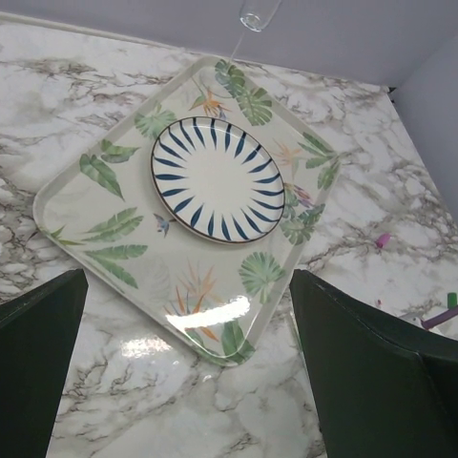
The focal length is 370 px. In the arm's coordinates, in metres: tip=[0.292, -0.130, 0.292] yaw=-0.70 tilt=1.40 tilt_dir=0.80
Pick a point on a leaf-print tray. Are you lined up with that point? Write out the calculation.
Leaf-print tray: pixel (215, 293)
Going straight down, the gripper lands at: (90, 377)
Error right in the image ≈ 0.135 m
Error up in the image ≈ 0.104 m
Image right, in the arm's axes = (cos(yaw), sin(yaw)) = (cos(-0.70), sin(-0.70)) = (0.765, -0.644)
Image up, in the arm's axes = (-sin(yaw), cos(yaw)) = (0.644, 0.765)
Move = error right × image right + error up × image up = 0.135 × (0.765, -0.644) + 0.104 × (0.644, 0.765) = (0.170, -0.007) m
New position = tip + move = (0.292, -0.130) + (0.170, -0.007) = (0.462, -0.137) m
Length of the move = √(0.170² + (-0.007)²) = 0.170 m
Lined up (within 0.02 m)? 0.170 ≥ 0.02, so no
